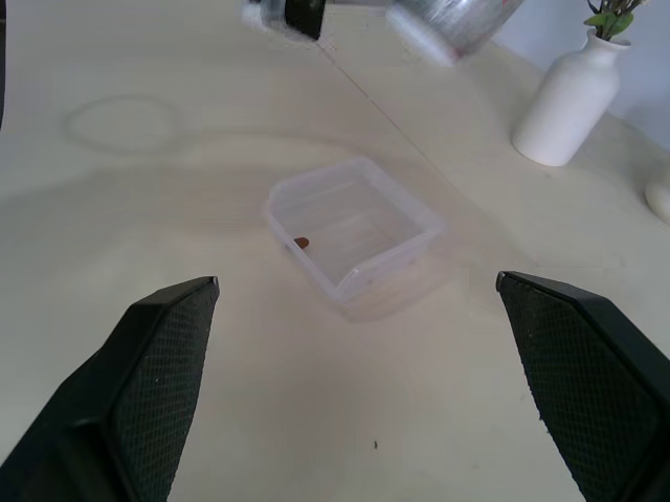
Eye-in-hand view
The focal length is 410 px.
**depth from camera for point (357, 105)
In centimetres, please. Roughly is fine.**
Estimated at 50cm.

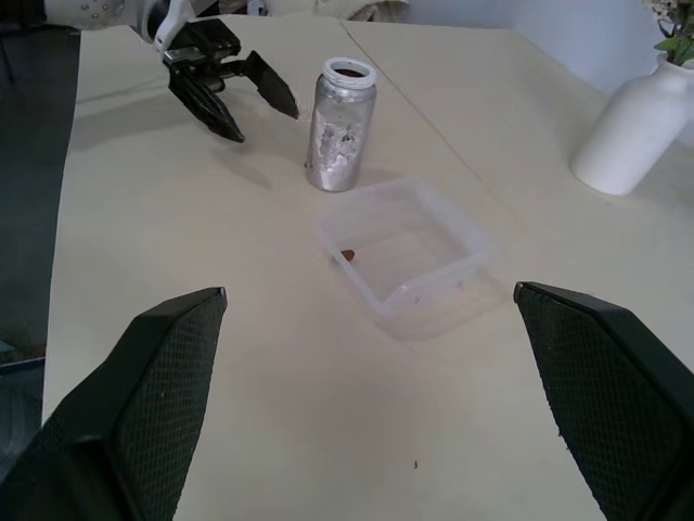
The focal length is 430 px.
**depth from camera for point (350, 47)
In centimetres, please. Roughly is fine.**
Estimated at 66cm.

